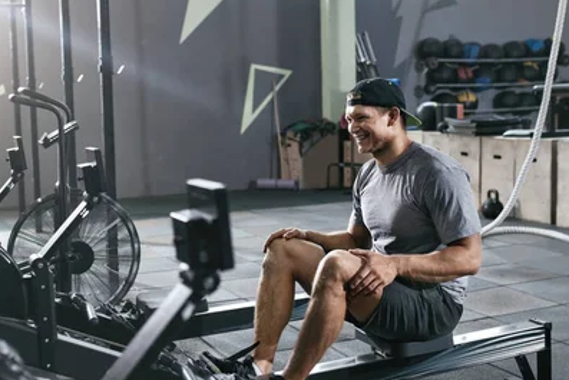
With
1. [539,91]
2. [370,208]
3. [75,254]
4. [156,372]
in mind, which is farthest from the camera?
[539,91]

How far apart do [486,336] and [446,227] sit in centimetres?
45

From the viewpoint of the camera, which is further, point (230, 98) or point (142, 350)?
point (230, 98)

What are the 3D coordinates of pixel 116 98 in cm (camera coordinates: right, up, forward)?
(-182, 100, 875)

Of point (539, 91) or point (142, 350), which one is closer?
point (142, 350)

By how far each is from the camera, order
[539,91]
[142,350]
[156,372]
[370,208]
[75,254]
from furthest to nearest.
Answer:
[539,91] → [75,254] → [370,208] → [156,372] → [142,350]

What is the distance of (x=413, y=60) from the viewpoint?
10.4 m

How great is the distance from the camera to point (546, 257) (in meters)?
5.23

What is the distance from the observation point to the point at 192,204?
1.39 m

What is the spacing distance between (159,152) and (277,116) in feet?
4.77

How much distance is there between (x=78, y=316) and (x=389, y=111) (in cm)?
132

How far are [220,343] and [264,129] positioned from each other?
20.3 ft

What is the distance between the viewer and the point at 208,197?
1332mm

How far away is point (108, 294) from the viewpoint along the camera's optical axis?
377 centimetres

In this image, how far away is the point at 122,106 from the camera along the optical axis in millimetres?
8788

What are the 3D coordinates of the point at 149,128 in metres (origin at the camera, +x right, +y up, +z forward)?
(-1.49, 0.68, 8.94)

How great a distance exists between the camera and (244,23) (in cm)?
933

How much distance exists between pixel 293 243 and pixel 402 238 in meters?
0.35

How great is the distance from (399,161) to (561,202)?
13.6 feet

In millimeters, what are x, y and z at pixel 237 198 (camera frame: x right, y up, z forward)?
(-509, -92, 8727)

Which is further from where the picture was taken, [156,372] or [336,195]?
[336,195]

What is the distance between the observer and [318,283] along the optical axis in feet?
7.80

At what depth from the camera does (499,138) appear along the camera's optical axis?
271 inches
